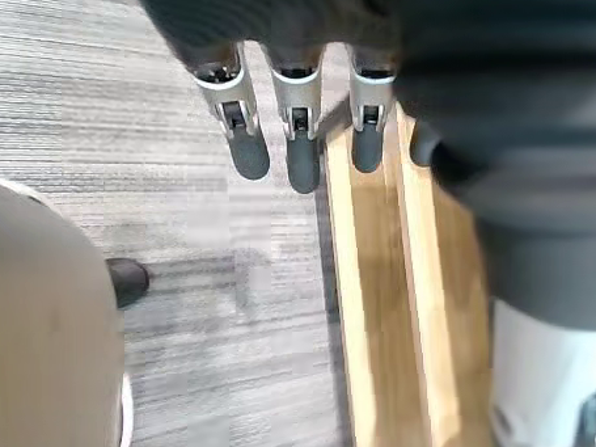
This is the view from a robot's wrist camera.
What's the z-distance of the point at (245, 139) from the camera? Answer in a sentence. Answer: Looking through the camera, the point at (245, 139) is about 6.1 in away.
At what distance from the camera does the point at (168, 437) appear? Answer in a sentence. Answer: The camera is separated from the point at (168, 437) by 20.9 in.
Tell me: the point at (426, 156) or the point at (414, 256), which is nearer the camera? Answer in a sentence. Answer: Looking at the point at (426, 156) and the point at (414, 256), the camera sits closer to the point at (426, 156).
